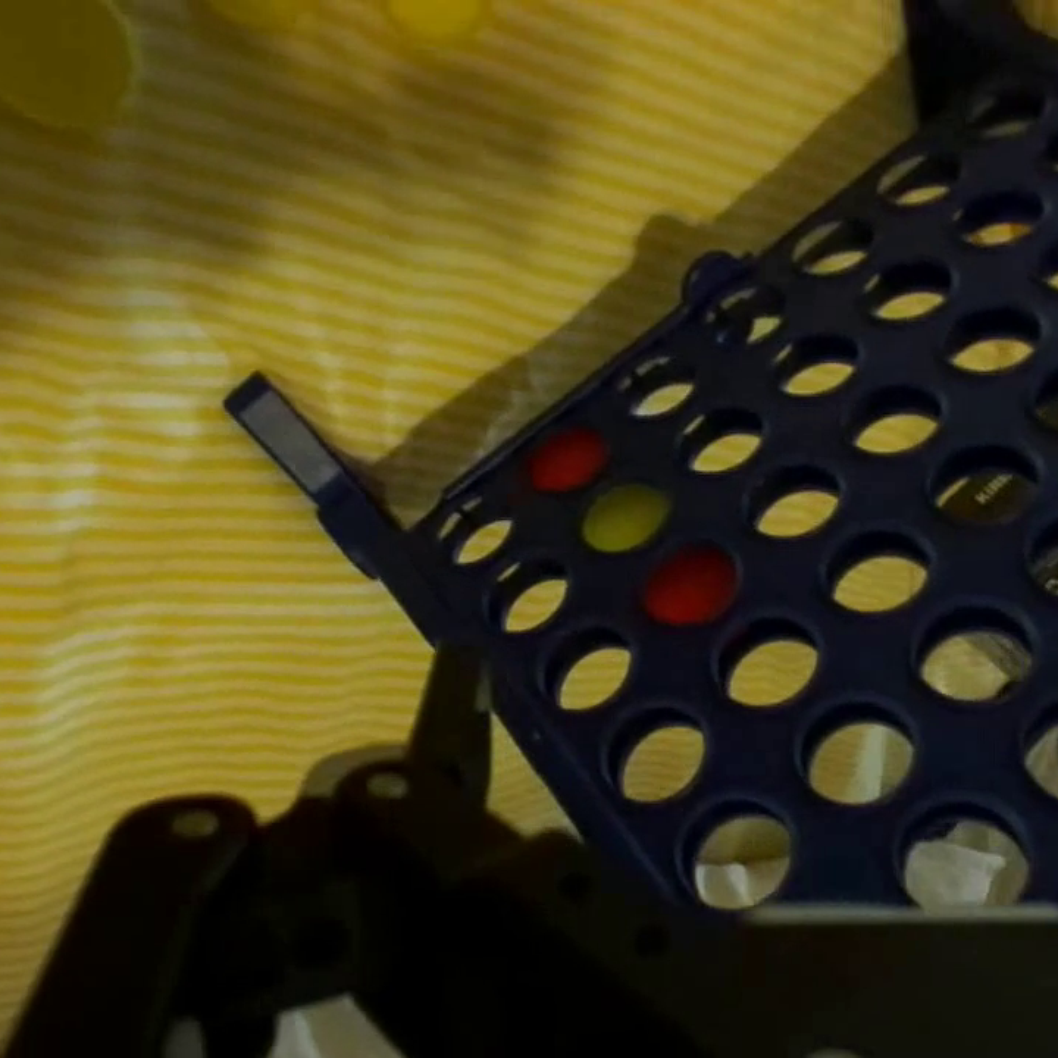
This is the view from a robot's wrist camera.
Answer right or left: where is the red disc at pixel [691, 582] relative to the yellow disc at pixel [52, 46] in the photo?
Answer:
Right
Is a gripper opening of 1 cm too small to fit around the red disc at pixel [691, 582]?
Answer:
Yes
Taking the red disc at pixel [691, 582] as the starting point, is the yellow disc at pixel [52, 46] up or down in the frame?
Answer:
Up
